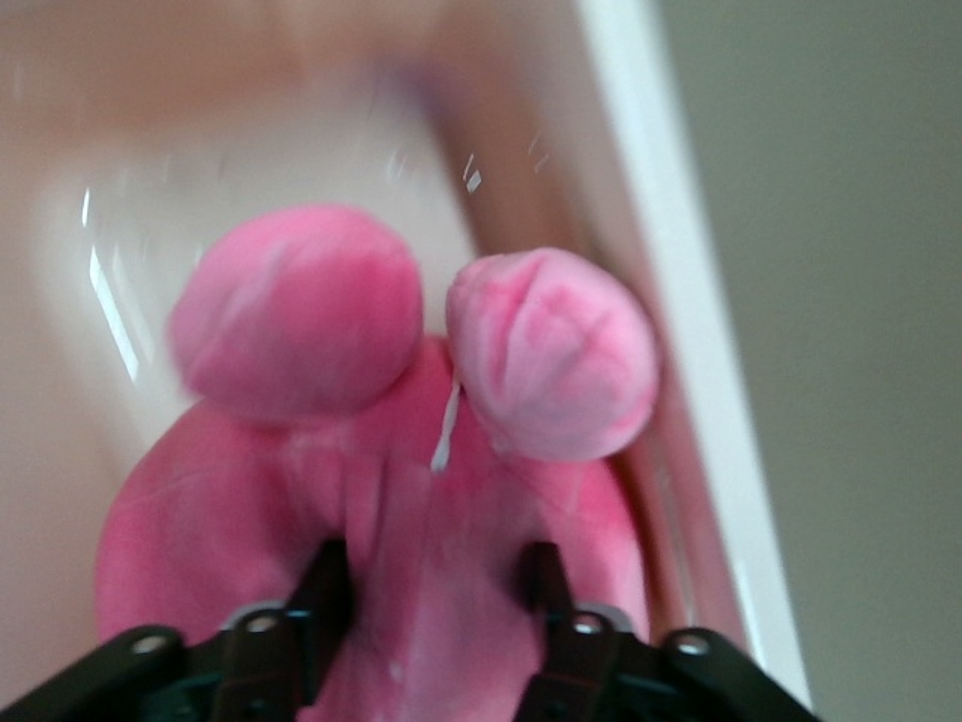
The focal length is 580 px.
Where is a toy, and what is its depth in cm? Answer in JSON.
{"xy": [442, 455], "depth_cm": 15.3}
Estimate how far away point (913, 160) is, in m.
0.252
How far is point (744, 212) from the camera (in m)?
0.253
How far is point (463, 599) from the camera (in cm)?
14.8
